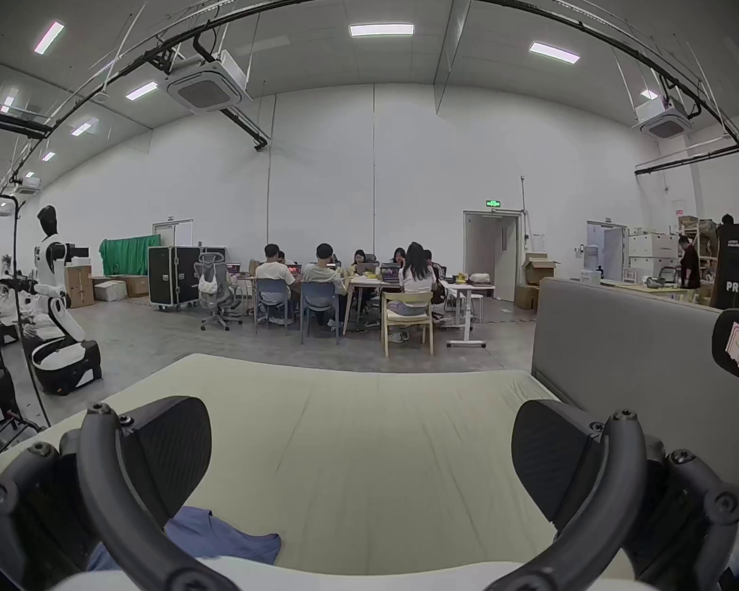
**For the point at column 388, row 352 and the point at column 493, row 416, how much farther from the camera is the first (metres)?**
2.19

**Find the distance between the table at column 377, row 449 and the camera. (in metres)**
0.79

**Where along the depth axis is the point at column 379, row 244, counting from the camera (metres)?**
5.98

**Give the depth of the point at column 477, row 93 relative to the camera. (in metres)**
5.22

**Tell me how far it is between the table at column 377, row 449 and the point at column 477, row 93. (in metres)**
7.63

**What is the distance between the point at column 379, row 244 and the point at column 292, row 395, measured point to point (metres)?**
5.14

